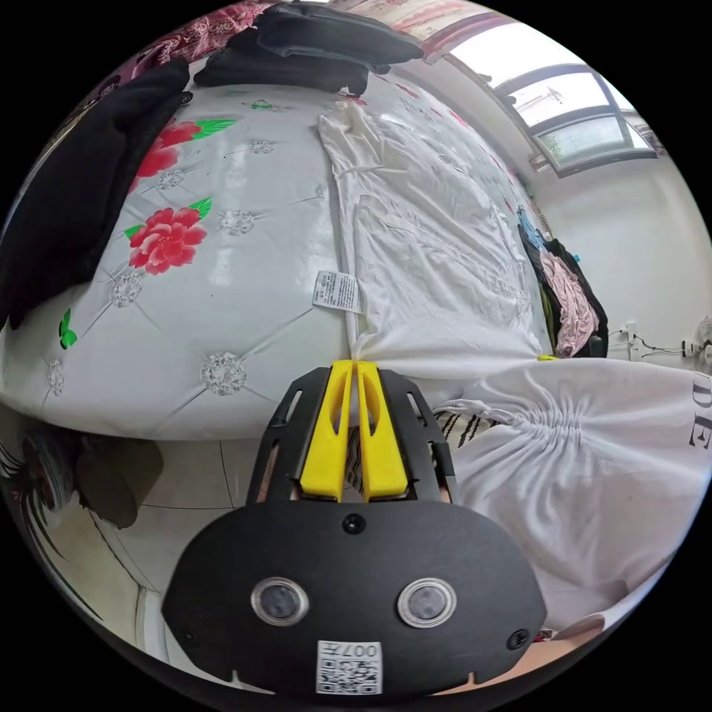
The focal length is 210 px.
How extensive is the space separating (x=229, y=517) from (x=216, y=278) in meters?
0.174

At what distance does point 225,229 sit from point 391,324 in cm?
19.8

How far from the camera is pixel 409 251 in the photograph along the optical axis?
0.259 m

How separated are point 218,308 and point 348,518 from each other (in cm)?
16.9

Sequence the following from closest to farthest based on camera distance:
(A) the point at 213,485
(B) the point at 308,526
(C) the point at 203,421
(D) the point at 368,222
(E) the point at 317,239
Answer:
(B) the point at 308,526 < (C) the point at 203,421 < (E) the point at 317,239 < (D) the point at 368,222 < (A) the point at 213,485

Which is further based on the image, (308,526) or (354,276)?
(354,276)

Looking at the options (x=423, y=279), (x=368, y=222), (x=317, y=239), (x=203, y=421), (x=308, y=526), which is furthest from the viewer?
(x=423, y=279)

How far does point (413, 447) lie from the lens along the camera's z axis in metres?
0.073

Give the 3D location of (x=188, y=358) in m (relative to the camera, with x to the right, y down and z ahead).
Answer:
(-0.131, -0.003, 0.129)

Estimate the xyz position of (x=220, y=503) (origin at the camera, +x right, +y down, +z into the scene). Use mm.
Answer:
(-652, 666, 718)

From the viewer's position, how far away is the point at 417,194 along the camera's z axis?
27.4 cm

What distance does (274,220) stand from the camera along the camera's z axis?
0.172 metres

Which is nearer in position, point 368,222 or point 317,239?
point 317,239

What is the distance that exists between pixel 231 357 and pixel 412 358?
0.185 metres

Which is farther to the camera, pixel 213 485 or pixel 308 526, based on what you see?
pixel 213 485

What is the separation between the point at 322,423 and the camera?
0.082 metres

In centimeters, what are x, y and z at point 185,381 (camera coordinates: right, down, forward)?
(-13.4, 1.5, 12.7)

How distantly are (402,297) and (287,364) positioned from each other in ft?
0.526

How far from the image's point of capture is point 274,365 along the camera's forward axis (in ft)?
0.532

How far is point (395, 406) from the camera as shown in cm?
9.0

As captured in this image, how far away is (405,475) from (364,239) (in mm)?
238

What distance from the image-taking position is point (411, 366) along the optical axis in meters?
0.228

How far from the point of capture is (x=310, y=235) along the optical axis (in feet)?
0.623
